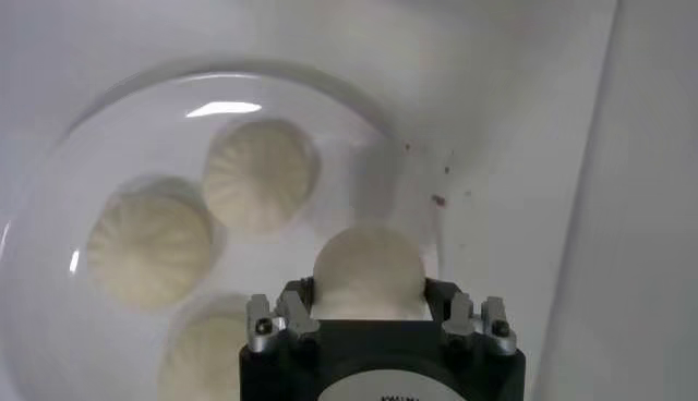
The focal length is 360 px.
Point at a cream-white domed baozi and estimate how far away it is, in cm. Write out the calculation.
Location: (148, 242)
Edges: (124, 302), (175, 200)
Apparent size = √((175 - 124)² + (302 - 200)²) = 114 px
Real size ≈ 7.4 cm
Depth = focal length · real size / apparent size = 360 · 7.4 / 114 = 23.4 cm
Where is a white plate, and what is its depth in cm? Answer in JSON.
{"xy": [83, 344], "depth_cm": 26.2}
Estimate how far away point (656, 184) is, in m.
0.309
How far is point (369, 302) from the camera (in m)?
0.225
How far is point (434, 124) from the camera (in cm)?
32.8
